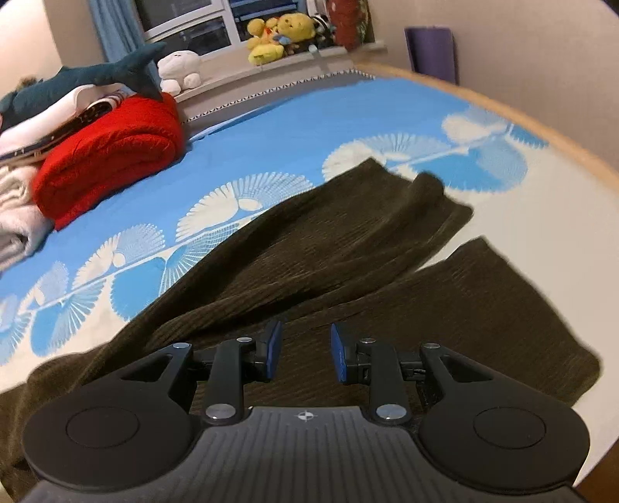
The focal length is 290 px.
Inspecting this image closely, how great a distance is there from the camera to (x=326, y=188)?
1.551ft

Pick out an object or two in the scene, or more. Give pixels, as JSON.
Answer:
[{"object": "plush shark", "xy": [89, 77]}]

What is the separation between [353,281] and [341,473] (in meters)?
0.289

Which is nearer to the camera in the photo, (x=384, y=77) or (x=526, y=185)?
(x=526, y=185)

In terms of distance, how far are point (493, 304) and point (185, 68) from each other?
4.787ft

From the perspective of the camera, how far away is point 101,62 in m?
1.124

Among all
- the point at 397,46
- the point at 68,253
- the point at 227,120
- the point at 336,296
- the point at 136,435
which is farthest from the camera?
the point at 397,46

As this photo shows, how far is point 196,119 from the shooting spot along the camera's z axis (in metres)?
1.147

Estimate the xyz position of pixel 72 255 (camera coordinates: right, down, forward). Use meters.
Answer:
(-0.649, -0.012, 0.601)

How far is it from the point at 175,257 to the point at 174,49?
1.984 metres

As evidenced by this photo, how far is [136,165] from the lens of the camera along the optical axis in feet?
2.521

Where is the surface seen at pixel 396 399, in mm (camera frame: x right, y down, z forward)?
(21, 33, 61)

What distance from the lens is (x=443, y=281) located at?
0.999 ft

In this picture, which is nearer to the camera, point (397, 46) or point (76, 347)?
point (76, 347)

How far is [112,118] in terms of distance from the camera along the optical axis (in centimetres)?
68.4

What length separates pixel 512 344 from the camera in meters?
0.234

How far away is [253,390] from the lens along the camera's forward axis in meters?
0.270

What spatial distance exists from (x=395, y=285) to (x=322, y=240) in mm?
130
